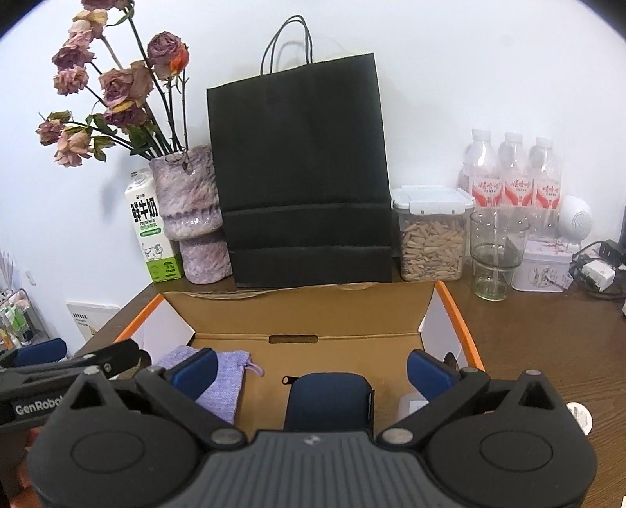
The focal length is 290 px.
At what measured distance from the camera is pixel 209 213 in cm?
45.5

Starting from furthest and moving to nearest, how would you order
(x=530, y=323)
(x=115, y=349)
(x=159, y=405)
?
(x=530, y=323), (x=115, y=349), (x=159, y=405)

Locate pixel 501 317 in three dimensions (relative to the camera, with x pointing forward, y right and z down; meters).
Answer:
(0.321, 0.245, 0.046)

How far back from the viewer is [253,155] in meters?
0.385

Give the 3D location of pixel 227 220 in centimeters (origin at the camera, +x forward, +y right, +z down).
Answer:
(43.8, -13.5, -9.7)

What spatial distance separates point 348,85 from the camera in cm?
30.3

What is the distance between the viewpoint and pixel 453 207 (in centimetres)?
35.0

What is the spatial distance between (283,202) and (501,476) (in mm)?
411

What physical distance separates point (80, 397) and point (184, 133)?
489mm

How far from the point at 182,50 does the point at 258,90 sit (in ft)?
0.431

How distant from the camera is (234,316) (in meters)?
0.343

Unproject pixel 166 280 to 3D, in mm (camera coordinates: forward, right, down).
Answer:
(557, -309, -3)

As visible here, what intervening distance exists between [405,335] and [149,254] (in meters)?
0.503

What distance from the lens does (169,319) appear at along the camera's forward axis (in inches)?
13.13

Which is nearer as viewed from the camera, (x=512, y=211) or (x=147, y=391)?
(x=147, y=391)

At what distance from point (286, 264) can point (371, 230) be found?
0.142 m

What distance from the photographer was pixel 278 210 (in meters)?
0.416

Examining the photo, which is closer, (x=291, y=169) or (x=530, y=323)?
(x=530, y=323)

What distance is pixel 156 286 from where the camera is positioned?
0.543 meters

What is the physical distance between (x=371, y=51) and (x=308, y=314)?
0.427 meters

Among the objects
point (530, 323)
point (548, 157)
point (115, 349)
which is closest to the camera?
point (115, 349)

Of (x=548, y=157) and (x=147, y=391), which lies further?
(x=548, y=157)

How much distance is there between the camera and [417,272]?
419mm
